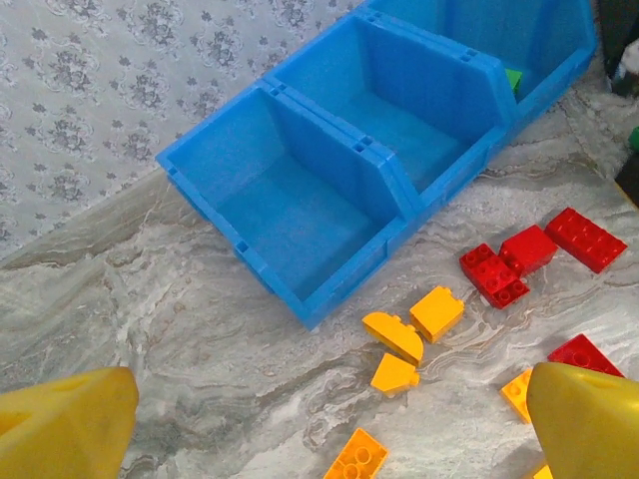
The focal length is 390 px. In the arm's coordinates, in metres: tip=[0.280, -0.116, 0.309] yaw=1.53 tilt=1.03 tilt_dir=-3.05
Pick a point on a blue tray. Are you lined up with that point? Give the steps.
Blue tray: pixel (331, 159)
Going straight down, the gripper lands at: (403, 460)
Gap right in the image ~ -0.045 m
Gap up in the image ~ 0.281 m
Image right, in the arm's axes = (cos(yaw), sin(yaw)) = (cos(1.53), sin(1.53)) = (0.041, 0.999)
Image up, in the arm's axes = (-sin(yaw), cos(yaw)) = (-0.999, 0.041)
Move = gap right * image right + gap up * image up = -0.045 * (0.041, 0.999) + 0.281 * (-0.999, 0.041) = (-0.283, -0.033) m
Target = tip + move = (0.280, -0.116) + (-0.283, -0.033) = (-0.003, -0.149) m
Length of the move = sqrt((-0.283)**2 + (-0.033)**2) = 0.285 m
Lined up (within 0.02 m)? 0.285 >= 0.02, so no
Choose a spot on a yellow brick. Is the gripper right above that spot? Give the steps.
Yellow brick: pixel (437, 311)
Going straight down, the gripper lands at: (403, 460)
Gap right in the image ~ 0.044 m
Gap up in the image ~ 0.118 m
Image right, in the arm's axes = (cos(yaw), sin(yaw)) = (cos(1.53), sin(1.53)) = (0.041, 0.999)
Image up, in the arm's axes = (-sin(yaw), cos(yaw)) = (-0.999, 0.041)
Move = gap right * image right + gap up * image up = 0.044 * (0.041, 0.999) + 0.118 * (-0.999, 0.041) = (-0.116, 0.049) m
Target = tip + move = (0.280, -0.116) + (-0.116, 0.049) = (0.164, -0.067) m
Length of the move = sqrt((-0.116)**2 + 0.049**2) = 0.126 m
Lined up (within 0.02 m)? 0.126 >= 0.02, so no
